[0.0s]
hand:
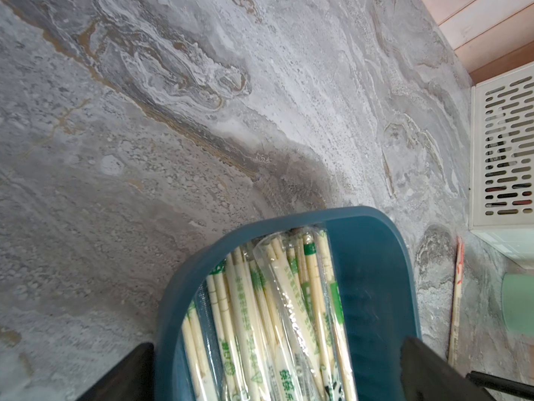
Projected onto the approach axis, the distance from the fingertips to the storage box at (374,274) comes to 3.4 inches.
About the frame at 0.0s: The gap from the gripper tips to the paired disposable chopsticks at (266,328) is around 2.1 inches.
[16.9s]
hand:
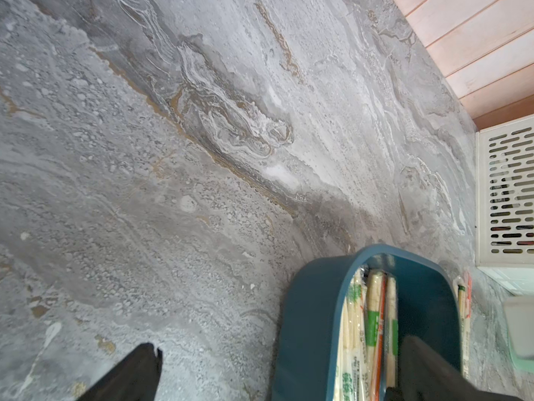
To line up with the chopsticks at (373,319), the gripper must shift right.
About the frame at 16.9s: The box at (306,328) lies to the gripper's right.
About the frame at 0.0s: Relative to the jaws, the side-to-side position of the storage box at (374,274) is 2.8 inches to the right.
